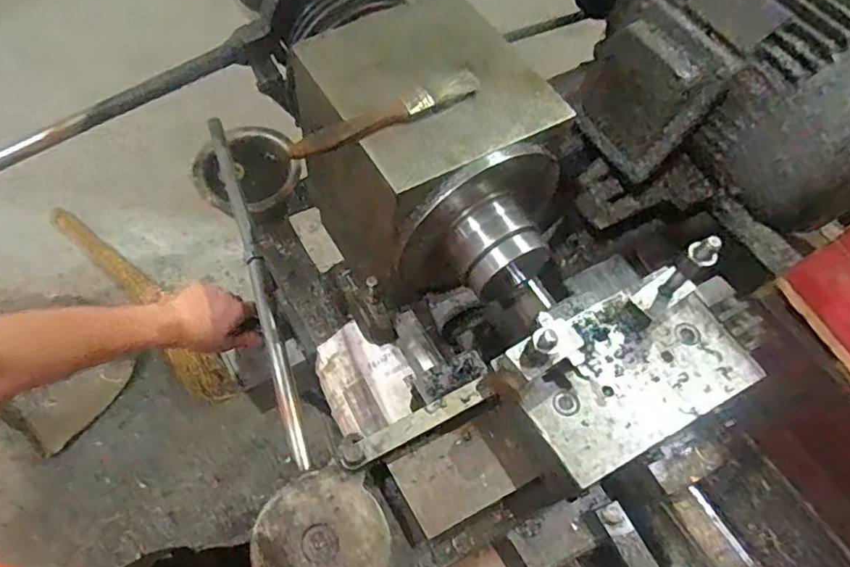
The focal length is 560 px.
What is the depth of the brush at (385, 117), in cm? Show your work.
Edges: (290, 156), (477, 81)
Real size across the view ≈ 14.8 cm
Size in the image = √((477 − 290)² + (156 − 81)²) = 201 px
Distance from the camera = focal length × real size ÷ size in the image = 560 × 14.8 ÷ 201 = 41.2 cm
